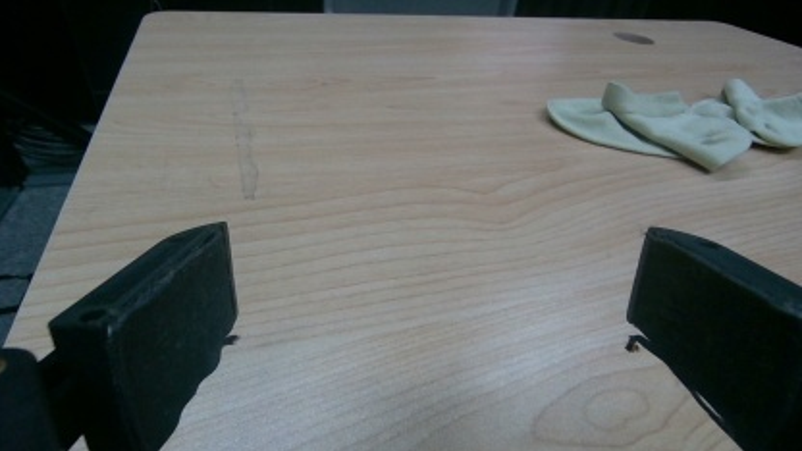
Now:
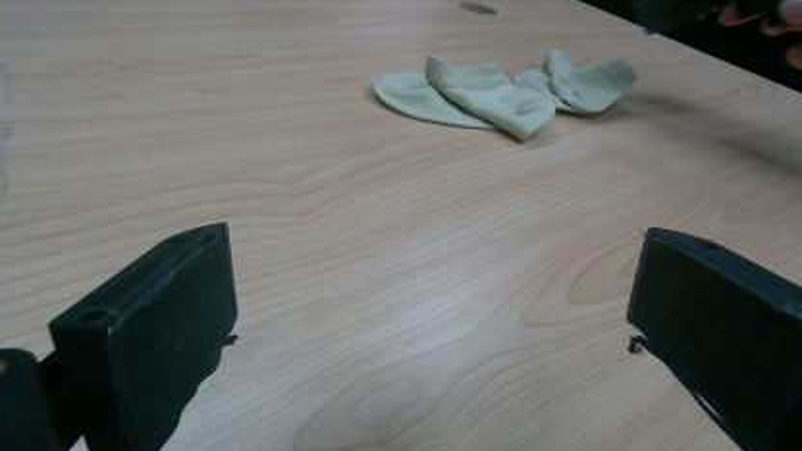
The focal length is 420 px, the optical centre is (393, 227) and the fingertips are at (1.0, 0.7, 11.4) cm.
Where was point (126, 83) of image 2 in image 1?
[329, 98]
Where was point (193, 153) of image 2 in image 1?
[395, 159]
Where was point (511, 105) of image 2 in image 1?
[697, 134]
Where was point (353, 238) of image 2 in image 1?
[553, 249]
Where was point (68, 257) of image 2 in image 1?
[312, 237]
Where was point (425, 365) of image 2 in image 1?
[647, 379]
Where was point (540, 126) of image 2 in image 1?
[733, 157]
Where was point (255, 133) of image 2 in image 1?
[444, 146]
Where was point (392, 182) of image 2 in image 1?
[580, 200]
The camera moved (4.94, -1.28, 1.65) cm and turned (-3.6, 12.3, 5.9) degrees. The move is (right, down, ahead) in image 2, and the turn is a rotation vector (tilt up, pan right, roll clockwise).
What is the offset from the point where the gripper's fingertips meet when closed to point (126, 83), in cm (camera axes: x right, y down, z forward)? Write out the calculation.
In image 1: (329, 98)
Lens distortion: small
Corrected for the turn = (329, 98) rotated by (3.6, -12.3, -5.9) degrees = (214, 72)
Disparity in x = 214 - 126 = 88 px
Pixels from centre = 214 - 393 = -179 px
Depth = (focal length * move right - pixels from centre * move ahead) / disparity = (420 * 4.94 - (-179) * 1.65) / 88 = (2074.8 - (-295.35)) / 88 = 2370.15 / 88 = 26.9 cm
Right of the camera: about -17.4 cm
Down from the camera: about -9.3 cm
From the fingertips = (right, down, depth) - fingertips = (-17.4, -9.3, 26.9) - (1.0, 0.7, 11.4) = (-18.4, -10.0, 15.5) cm
Would closing now pinch that exact spot? no
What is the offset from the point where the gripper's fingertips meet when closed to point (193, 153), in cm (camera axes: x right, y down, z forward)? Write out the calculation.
In image 1: (395, 159)
Lens distortion: small
Corrected for the turn = (395, 159) rotated by (3.6, -12.3, -5.9) degrees = (294, 134)
Disparity in x = 294 - 193 = 101 px
Pixels from centre = 294 - 393 = -99 px
Depth = (focal length * move right - pixels from centre * move ahead) / disparity = (420 * 4.94 - (-99) * 1.65) / 101 = (2074.8 - (-163.35)) / 101 = 2238.15 / 101 = 22.2 cm
Right of the camera = (x - centre x) * depth / focal length = (193 - 393) * 22.2 / 420 = -10.6 cm
Down from the camera = (y - centre y) * depth / focal length = (153 - 227) * 22.2 / 420 = -3.9 cm
From the fingertips = (right, down, depth) - fingertips = (-10.6, -3.9, 22.2) - (1.0, 0.7, 11.4) = (-11.6, -4.6, 10.8) cm
Would closing now pinch that exact spot? no
